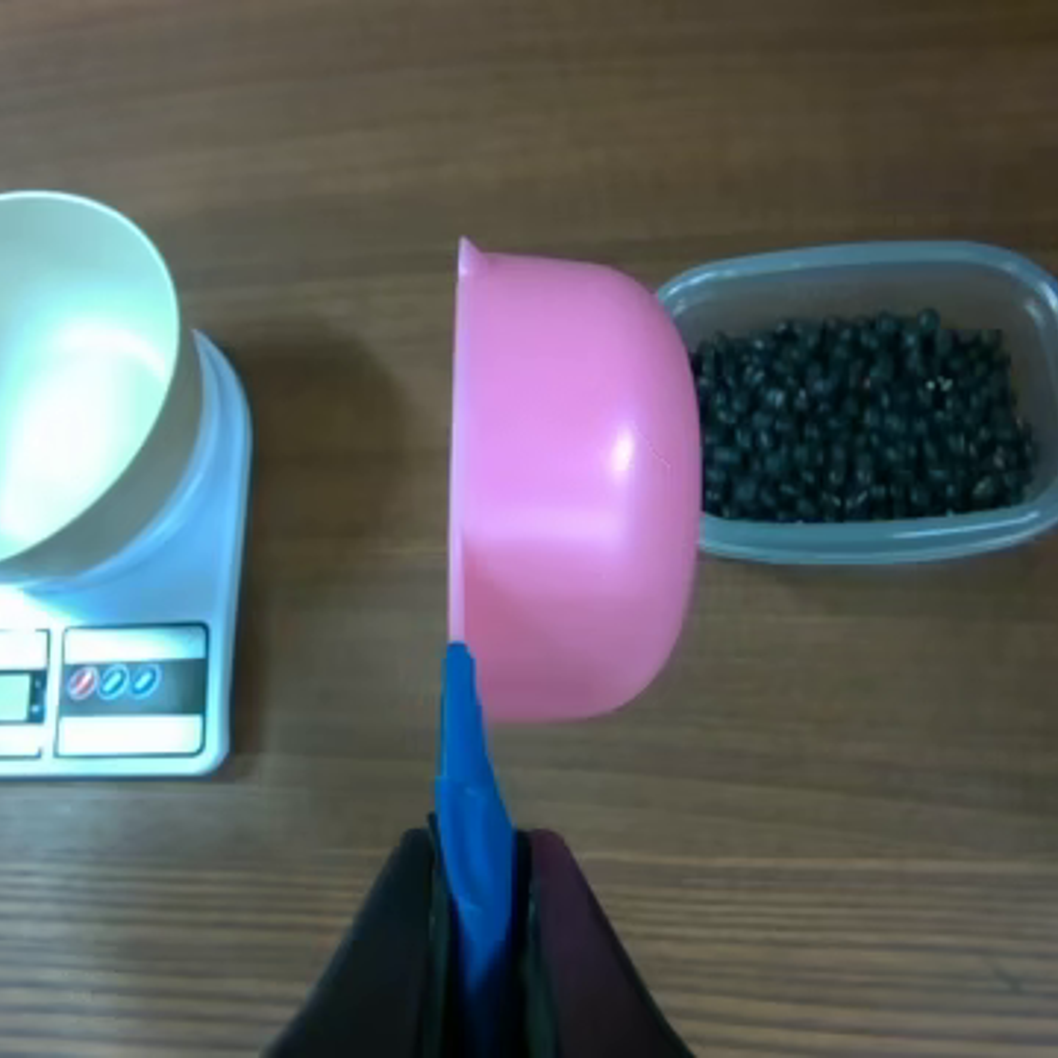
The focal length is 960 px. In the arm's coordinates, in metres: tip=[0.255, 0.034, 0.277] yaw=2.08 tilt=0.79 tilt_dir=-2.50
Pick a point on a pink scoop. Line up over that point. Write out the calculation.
Pink scoop: pixel (574, 474)
Where the gripper would land: (584, 882)
Offset right in the image ≈ 0.010 m
Offset up in the image ≈ 0.045 m
Image right, in the arm's axes = (cos(yaw), sin(yaw)) = (cos(2.08), sin(2.08)) = (-0.487, 0.873)
Image up, in the arm's axes = (-sin(yaw), cos(yaw)) = (-0.873, -0.487)
Move = offset right × image right + offset up × image up = 0.010 × (-0.487, 0.873) + 0.045 × (-0.873, -0.487) = (-0.044, -0.013) m
Target = tip + move = (0.255, 0.034) + (-0.044, -0.013) = (0.211, 0.021) m
Length of the move = √((-0.044)² + (-0.013)²) = 0.046 m
Lined up to begin with (within 0.02 m)? 0.046 ≥ 0.02, so no
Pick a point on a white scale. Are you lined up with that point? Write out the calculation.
White scale: pixel (66, 677)
Where the gripper would land: (584, 882)
Offset right in the image ≈ -0.217 m
Offset up in the image ≈ 0.080 m
Image right, in the arm's axes = (cos(yaw), sin(yaw)) = (cos(2.08), sin(2.08)) = (-0.487, 0.873)
Image up, in the arm's axes = (-sin(yaw), cos(yaw)) = (-0.873, -0.487)
Move = offset right × image right + offset up × image up = -0.217 × (-0.487, 0.873) + 0.080 × (-0.873, -0.487) = (0.036, -0.228) m
Target = tip + move = (0.255, 0.034) + (0.036, -0.228) = (0.291, -0.194) m
Length of the move = √(0.036² + (-0.228)²) = 0.231 m
Lined up (within 0.02 m)? 0.231 ≥ 0.02, so no
